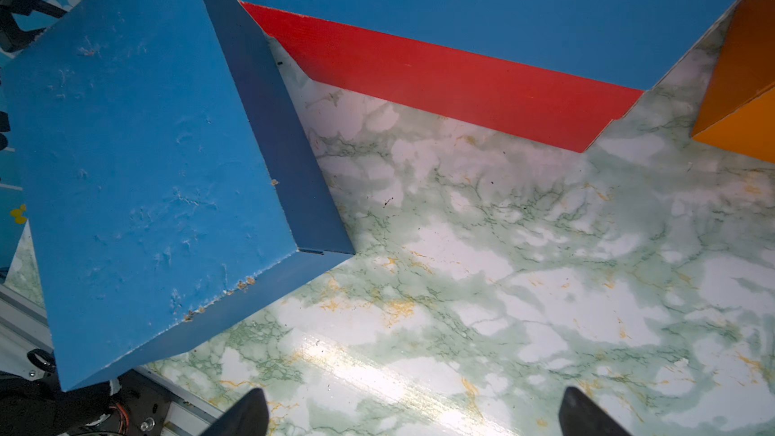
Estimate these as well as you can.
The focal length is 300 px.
- If the photo were rotated 90 degrees clockwise, which would be further right: the blue shoebox at (186, 220) or the orange shoebox at (759, 117)?
- the orange shoebox
- If the orange shoebox at (759, 117) and the blue shoebox at (186, 220) got mixed up and traded places, where would the blue shoebox at (186, 220) sit relative to the orange shoebox at (759, 117) afterward, right or left?
- right
- To push the orange shoebox at (759, 117) off the farther of the photo's left and right edges, which side of it do I poke, left or right?
- right
- In the camera image, does the blue shoebox at (186, 220) fail to be on the gripper's left?
- no
